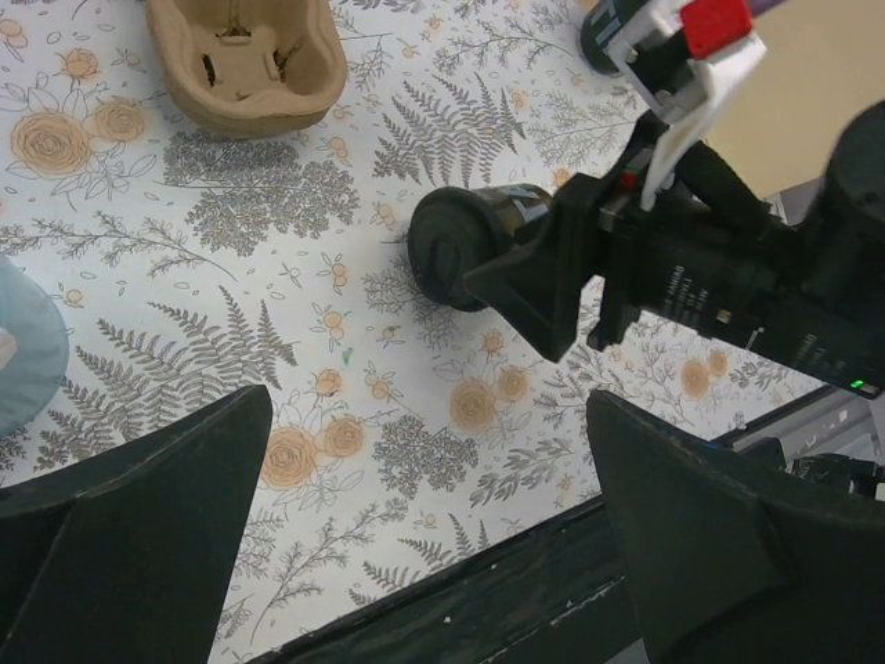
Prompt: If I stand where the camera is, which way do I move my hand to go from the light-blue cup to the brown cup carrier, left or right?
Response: right

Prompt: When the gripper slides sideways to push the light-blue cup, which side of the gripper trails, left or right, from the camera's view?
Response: right

